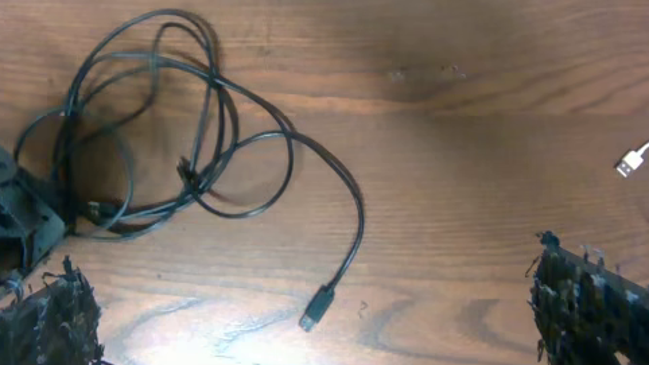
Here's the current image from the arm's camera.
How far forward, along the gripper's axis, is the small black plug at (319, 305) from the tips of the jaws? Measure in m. 0.229 meters
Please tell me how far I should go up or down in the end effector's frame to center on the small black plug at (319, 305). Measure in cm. down 23.2 centimeters
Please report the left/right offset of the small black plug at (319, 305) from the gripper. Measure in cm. right 1.5 centimeters
